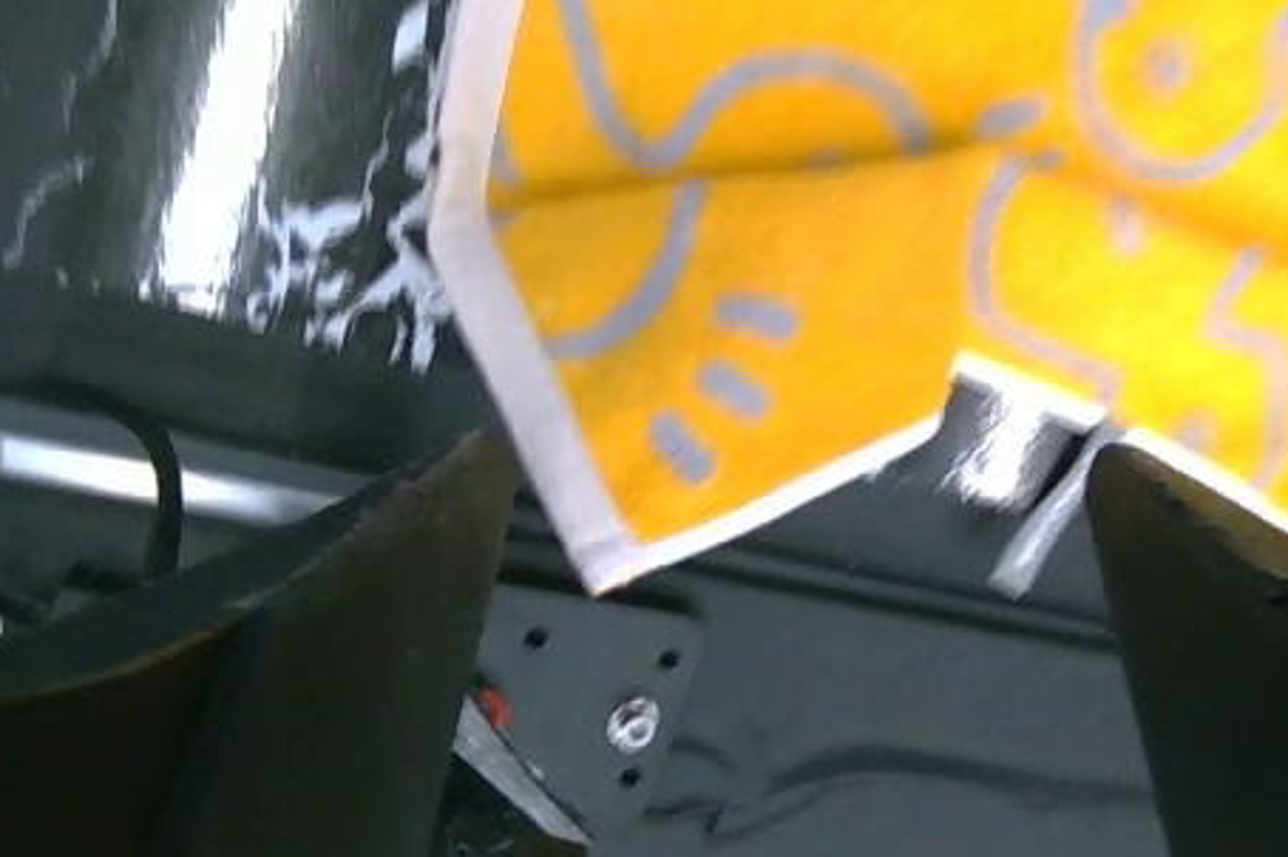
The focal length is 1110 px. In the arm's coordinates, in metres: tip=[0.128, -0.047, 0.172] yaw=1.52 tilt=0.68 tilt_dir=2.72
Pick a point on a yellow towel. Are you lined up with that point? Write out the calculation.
Yellow towel: pixel (849, 109)
Spot straight below the gripper: (639, 267)
Gap right in the image ≈ 0.063 m
Gap up in the image ≈ 0.040 m
Image right, in the arm's axes = (cos(yaw), sin(yaw)) = (cos(1.52), sin(1.52)) = (0.051, 0.999)
Image up, in the arm's axes = (-sin(yaw), cos(yaw)) = (-0.999, 0.051)
Move = gap right × image right + gap up × image up = 0.063 × (0.051, 0.999) + 0.040 × (-0.999, 0.051) = (-0.037, 0.065) m
Target = tip + move = (0.128, -0.047) + (-0.037, 0.065) = (0.091, 0.018) m
Length of the move = √((-0.037)² + 0.065²) = 0.075 m
Lined up (within 0.02 m)? 0.075 ≥ 0.02, so no
